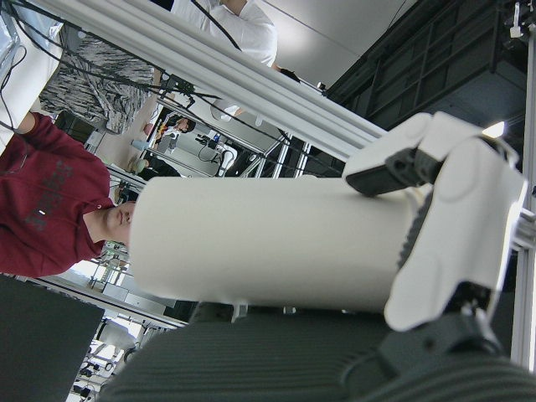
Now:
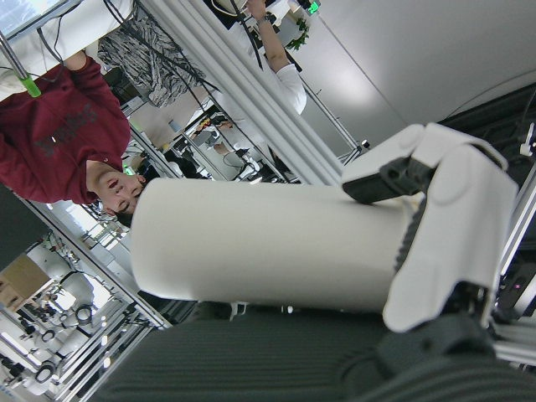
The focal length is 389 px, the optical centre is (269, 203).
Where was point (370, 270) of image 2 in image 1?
moved
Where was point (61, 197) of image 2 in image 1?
[74, 261]
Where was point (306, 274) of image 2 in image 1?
moved
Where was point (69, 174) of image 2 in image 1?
[71, 236]
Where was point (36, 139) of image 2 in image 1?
[24, 217]
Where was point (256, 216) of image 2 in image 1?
moved
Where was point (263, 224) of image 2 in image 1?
moved
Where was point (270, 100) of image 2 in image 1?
[275, 85]
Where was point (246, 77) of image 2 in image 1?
[243, 71]
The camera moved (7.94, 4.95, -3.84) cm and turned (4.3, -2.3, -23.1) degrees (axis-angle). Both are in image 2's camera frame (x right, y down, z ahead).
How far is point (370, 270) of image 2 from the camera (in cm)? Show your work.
Match in image 1: it moved, so can't triangulate
Depth ≈ 12.7 cm
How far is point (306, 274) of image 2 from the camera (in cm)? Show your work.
Match in image 1: it moved, so can't triangulate
Depth ≈ 13.0 cm
